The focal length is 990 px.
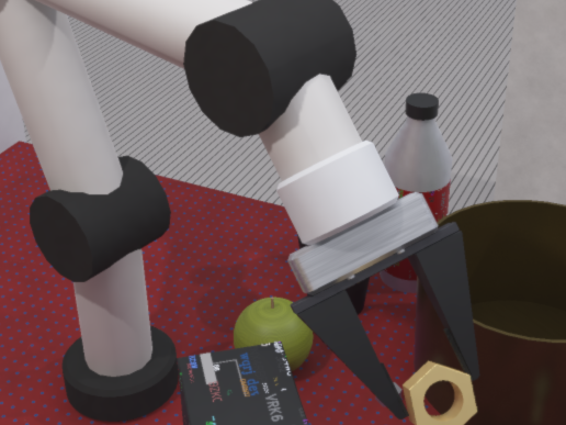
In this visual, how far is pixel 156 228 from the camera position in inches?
30.48

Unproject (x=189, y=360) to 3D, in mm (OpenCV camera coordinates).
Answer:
(-54, 86, 585)

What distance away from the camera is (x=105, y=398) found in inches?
31.92

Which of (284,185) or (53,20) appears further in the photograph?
(53,20)

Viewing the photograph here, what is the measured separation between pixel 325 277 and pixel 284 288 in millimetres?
392

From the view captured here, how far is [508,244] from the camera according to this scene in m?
0.914

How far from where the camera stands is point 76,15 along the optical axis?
65.9 centimetres

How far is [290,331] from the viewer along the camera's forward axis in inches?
32.96

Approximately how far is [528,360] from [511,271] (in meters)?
0.201

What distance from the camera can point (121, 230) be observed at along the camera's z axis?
0.744 m

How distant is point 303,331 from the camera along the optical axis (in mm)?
845

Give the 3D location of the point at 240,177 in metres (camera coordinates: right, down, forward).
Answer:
(-0.121, -0.101, 2.856)

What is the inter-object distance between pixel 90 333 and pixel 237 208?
12.95 inches

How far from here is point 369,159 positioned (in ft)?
1.910

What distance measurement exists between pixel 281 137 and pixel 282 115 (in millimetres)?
13
